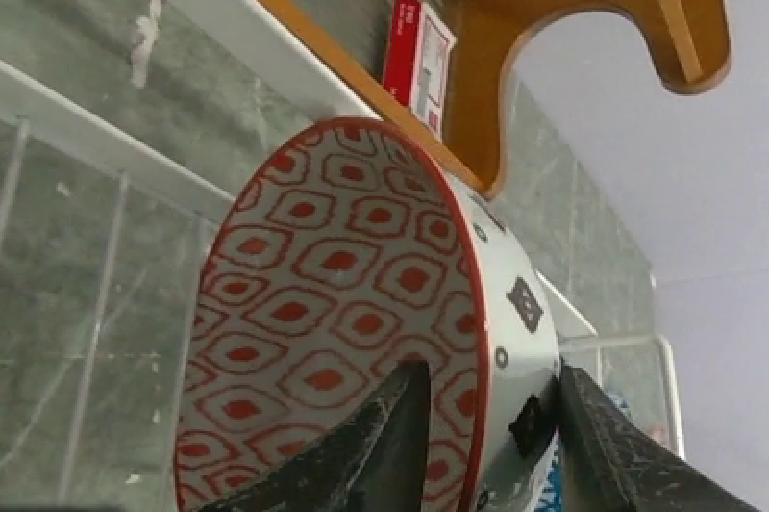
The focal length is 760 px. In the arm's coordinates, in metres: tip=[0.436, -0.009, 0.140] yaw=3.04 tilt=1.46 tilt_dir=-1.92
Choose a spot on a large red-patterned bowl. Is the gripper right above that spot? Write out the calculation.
Large red-patterned bowl: at (356, 258)
Where the gripper would land: (172, 428)
Gap right in the picture ~ 0.014 m
Gap up in the picture ~ 0.044 m
Picture right, in the arm's axes = (cos(yaw), sin(yaw)) = (cos(3.04), sin(3.04)) = (-0.995, 0.101)
Picture up, in the arm's axes = (-sin(yaw), cos(yaw)) = (-0.101, -0.995)
Move = gap right * picture right + gap up * picture up = 0.014 * (-0.995, 0.101) + 0.044 * (-0.101, -0.995) = (-0.018, -0.042) m
New position = tip + move = (0.436, -0.009) + (-0.018, -0.042) = (0.418, -0.051) m
Distance to move = sqrt((-0.018)**2 + (-0.042)**2) = 0.046 m
Lined up (within 0.02 m)? 0.046 >= 0.02, so no
